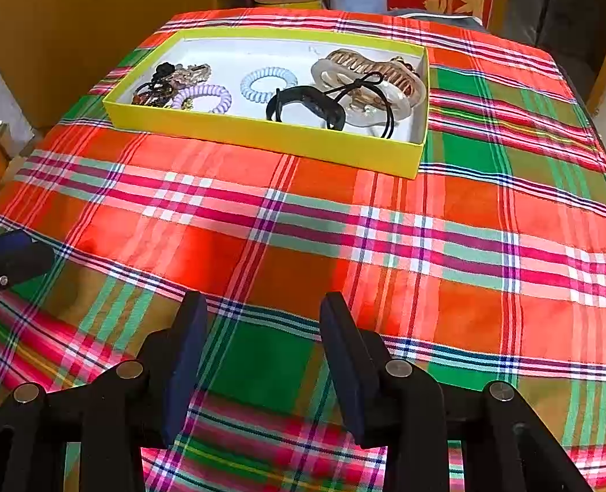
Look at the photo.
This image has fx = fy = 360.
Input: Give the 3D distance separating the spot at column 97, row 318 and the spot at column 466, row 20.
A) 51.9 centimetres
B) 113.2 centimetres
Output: B
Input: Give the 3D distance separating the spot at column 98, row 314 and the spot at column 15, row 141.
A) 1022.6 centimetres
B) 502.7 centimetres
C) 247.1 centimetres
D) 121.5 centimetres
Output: D
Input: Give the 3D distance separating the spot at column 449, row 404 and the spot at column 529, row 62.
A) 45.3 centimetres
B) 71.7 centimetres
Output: A
